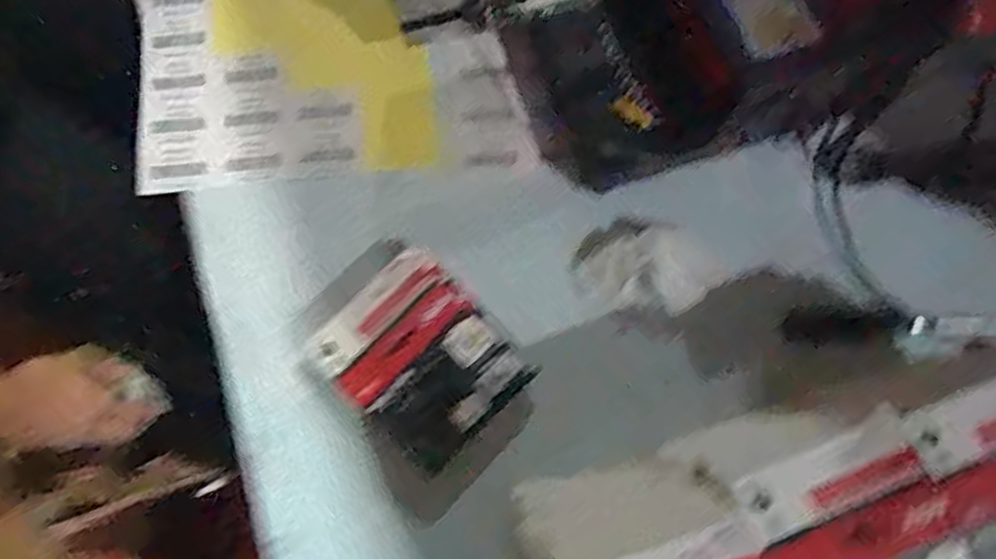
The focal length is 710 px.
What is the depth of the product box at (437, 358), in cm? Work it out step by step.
Endpoints: (335, 280), (482, 431)
True size ≈ 15.5 cm
Size in the image = √((482 - 335)² + (431 - 280)²) = 211 px
Distance from the camera = focal length × true size / size in the image = 710 × 15.5 / 211 = 52.2 cm
